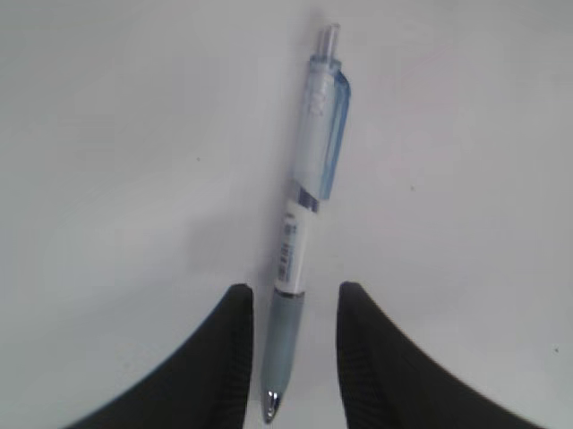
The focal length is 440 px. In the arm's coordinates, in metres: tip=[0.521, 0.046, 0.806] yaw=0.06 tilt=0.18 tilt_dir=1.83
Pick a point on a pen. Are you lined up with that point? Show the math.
Pen: at (295, 267)
Going straight down, the gripper lands at: (297, 269)
Error right in the image ≈ 0.000 m
Error up in the image ≈ 0.000 m
Image right, in the arm's axes = (cos(yaw), sin(yaw)) = (cos(0.06), sin(0.06)) = (0.998, 0.060)
Image up, in the arm's axes = (-sin(yaw), cos(yaw)) = (-0.060, 0.998)
Move = error right × image right + error up × image up = 0.000 × (0.998, 0.060) + 0.000 × (-0.060, 0.998) = (0.000, 0.000) m
Goal = tip + move = (0.521, 0.046) + (0.000, 0.000) = (0.521, 0.046) m
Distance to move = √(0.000² + 0.000²) = 0.000 m
Lined up (within 0.02 m)? 0.000 < 0.02, so yes
